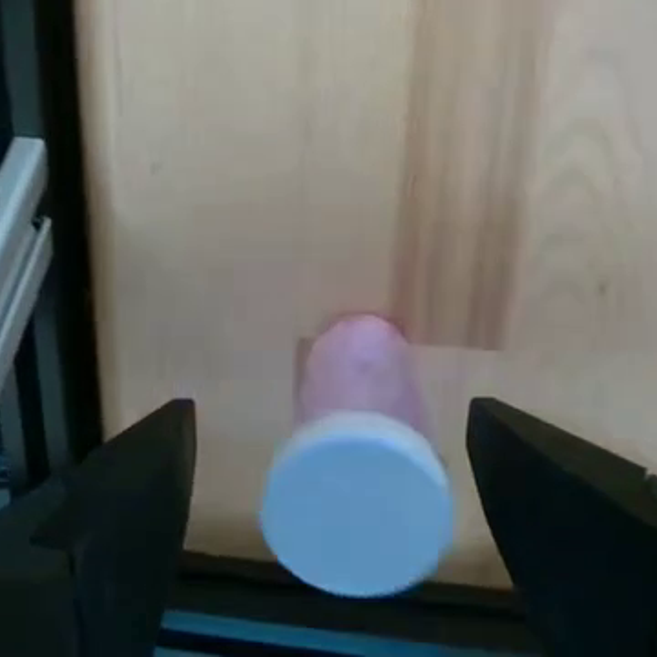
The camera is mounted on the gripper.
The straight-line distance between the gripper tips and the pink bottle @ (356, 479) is 36 mm.
